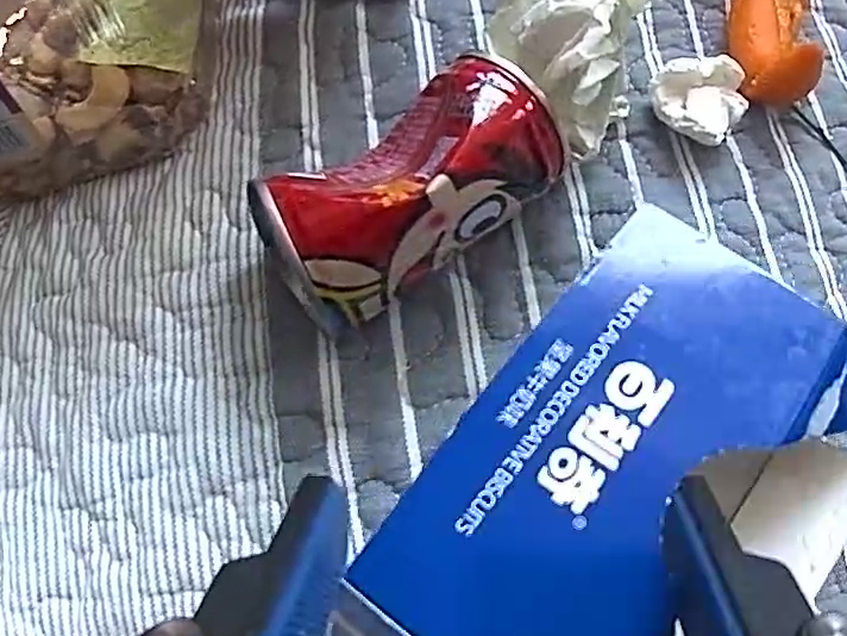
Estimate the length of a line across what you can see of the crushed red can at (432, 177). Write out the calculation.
Physical size ≈ 8.3 cm
Edges: (281, 270), (546, 108)
Size in the image = √((546 − 281)² + (270 − 108)²) = 311 px
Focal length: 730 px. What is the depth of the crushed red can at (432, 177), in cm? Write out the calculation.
Depth = focal length × physical size / size in the image = 730 × 8.3 / 311 = 19.5 cm
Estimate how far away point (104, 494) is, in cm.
19.3
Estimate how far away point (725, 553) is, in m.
0.090
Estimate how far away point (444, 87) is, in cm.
20.6
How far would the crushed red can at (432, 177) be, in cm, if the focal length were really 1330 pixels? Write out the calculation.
Depth = focal length × physical size / size in the image = 1330 × 8.3 / 311 = 35.5 cm
